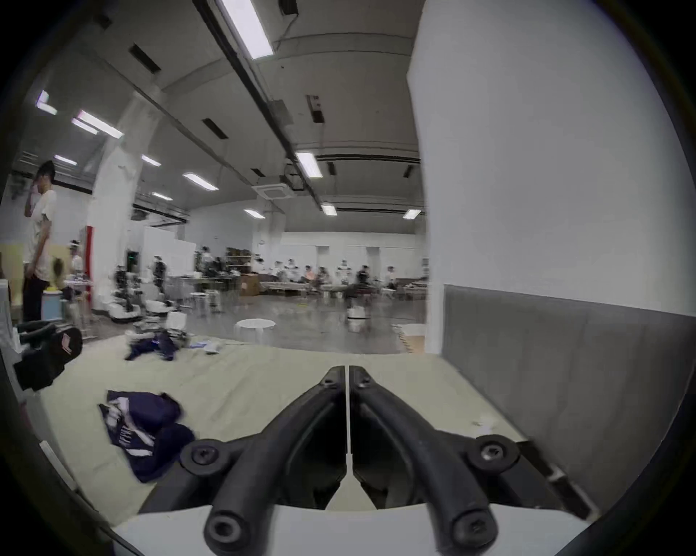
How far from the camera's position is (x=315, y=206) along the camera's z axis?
768.8cm

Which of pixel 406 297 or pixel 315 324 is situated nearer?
pixel 315 324

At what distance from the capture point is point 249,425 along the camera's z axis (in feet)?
1.401

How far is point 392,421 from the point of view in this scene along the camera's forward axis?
0.205ft

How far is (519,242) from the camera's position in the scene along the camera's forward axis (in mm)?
490

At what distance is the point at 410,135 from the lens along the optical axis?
5.004 m

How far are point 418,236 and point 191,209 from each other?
1051.6 centimetres

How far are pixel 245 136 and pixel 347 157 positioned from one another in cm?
356.7

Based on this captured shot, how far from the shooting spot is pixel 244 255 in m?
7.685

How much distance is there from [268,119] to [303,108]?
2.197 metres

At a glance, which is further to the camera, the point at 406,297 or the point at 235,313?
the point at 406,297

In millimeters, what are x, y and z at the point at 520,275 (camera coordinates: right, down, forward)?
(529, -11, 491)

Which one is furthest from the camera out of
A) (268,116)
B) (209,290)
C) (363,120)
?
(363,120)

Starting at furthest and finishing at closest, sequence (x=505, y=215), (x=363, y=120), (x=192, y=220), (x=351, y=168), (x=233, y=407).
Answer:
(x=192, y=220)
(x=351, y=168)
(x=363, y=120)
(x=505, y=215)
(x=233, y=407)

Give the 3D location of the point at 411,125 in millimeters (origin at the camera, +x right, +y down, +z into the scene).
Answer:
(1825, -4361, 4641)

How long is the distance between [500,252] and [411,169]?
7.421 metres

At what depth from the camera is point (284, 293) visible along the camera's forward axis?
753.8 centimetres

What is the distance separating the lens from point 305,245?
24.852 feet

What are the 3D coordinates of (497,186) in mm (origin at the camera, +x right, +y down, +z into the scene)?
(547, -335, 573)

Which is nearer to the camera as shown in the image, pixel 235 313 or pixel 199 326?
pixel 199 326

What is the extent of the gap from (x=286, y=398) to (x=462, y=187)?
1.181m

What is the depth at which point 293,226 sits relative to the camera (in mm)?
7667

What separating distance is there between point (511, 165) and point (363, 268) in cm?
690.8
